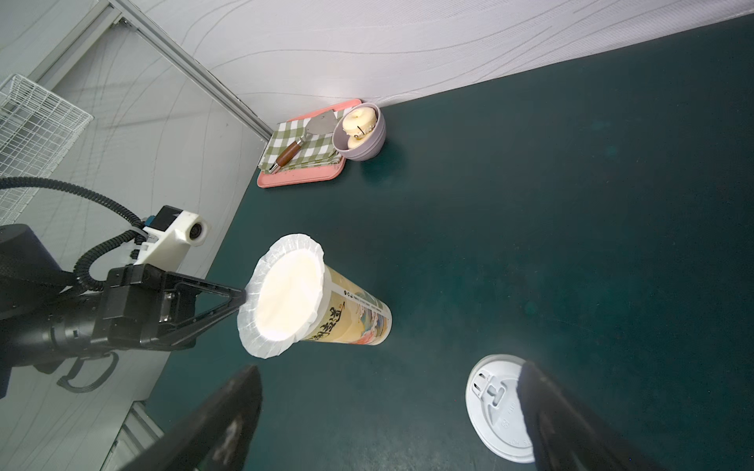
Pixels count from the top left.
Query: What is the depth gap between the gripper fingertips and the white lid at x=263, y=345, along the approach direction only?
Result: 112 mm
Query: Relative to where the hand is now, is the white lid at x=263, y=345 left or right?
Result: left
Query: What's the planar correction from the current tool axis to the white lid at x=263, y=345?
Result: left by 110 mm, then down by 109 mm
